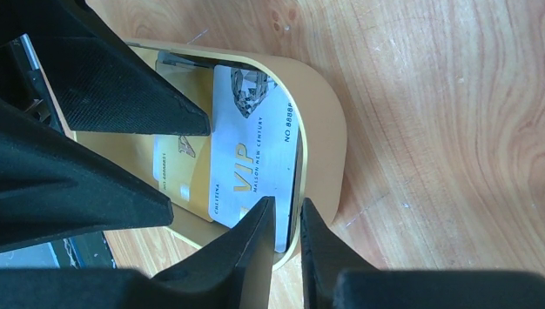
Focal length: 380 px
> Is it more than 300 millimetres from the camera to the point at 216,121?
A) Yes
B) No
B
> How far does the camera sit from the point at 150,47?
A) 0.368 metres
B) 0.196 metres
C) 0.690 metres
B
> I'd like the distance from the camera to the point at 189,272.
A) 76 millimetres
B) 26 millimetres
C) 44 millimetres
A
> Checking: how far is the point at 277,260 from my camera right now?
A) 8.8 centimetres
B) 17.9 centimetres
B
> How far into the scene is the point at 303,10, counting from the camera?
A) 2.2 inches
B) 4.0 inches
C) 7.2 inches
C
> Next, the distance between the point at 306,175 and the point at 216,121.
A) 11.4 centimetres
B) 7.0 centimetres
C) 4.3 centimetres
B
